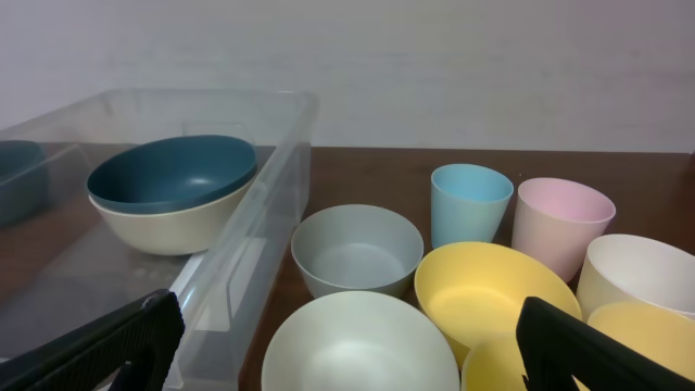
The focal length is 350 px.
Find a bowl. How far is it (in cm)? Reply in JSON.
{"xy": [358, 342], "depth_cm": 27.0}
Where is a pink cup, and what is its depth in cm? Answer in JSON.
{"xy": [544, 216], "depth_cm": 30.0}
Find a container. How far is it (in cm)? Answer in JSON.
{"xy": [73, 273], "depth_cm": 35.5}
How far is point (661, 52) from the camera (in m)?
0.52
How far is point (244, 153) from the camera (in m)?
0.41
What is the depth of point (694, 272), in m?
0.24
